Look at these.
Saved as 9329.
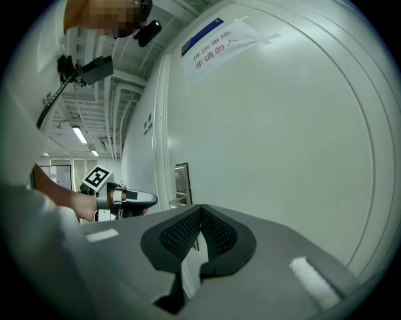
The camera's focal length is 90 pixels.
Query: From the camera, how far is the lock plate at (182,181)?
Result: ~31.1 cm
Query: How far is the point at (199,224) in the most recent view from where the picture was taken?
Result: ~9.6 cm
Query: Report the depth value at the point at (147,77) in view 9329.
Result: ~84.8 cm
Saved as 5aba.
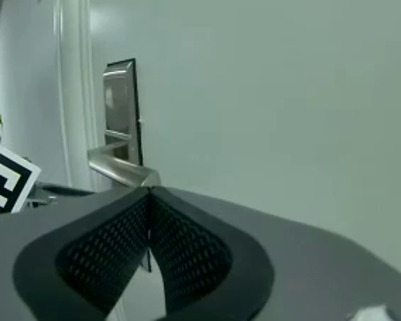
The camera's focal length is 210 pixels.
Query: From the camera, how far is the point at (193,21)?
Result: ~17.5 cm
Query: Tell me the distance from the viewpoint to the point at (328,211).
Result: ~16.6 cm
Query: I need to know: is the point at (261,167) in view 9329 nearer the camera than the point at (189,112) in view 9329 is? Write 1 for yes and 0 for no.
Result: 1
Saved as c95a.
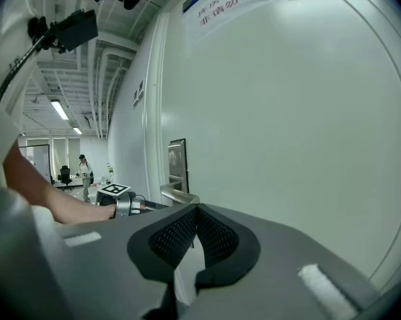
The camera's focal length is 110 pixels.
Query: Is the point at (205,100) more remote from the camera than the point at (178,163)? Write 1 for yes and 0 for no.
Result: 0
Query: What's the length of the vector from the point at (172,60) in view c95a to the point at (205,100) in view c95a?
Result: ~25.4 cm
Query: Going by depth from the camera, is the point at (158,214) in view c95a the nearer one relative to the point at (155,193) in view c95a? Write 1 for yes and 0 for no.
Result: 1
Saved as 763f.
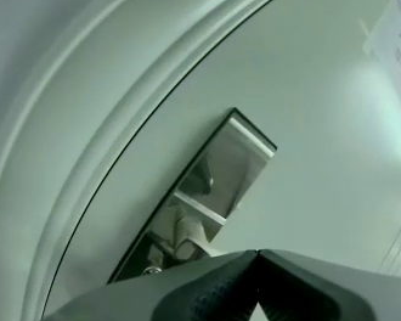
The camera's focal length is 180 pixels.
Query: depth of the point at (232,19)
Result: ~16.6 cm
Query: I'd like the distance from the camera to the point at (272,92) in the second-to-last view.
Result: ~12.7 cm
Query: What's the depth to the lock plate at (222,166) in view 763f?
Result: ~19.3 cm
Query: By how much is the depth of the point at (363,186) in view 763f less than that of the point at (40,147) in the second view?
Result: 38.9 cm
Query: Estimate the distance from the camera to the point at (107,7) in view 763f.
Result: ~12.9 cm
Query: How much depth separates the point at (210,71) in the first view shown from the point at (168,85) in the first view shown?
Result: ~19.5 cm
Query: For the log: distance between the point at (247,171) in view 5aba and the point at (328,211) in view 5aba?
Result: ~7.2 cm
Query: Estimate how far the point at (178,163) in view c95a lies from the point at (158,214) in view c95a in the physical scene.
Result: ~21.1 cm
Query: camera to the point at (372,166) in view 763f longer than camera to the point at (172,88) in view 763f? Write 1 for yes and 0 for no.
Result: 1
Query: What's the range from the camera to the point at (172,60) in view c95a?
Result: ~28.5 cm
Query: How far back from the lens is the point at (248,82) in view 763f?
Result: ~18.6 cm
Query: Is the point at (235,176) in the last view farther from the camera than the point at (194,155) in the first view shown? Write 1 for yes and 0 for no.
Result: 0
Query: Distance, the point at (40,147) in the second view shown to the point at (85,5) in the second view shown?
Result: ~57.5 cm
